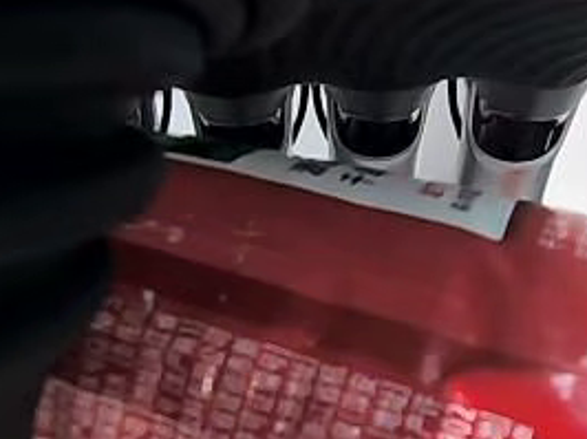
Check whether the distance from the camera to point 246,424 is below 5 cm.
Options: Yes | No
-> No
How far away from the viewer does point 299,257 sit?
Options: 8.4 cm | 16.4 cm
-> 8.4 cm
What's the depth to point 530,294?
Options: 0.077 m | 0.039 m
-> 0.077 m
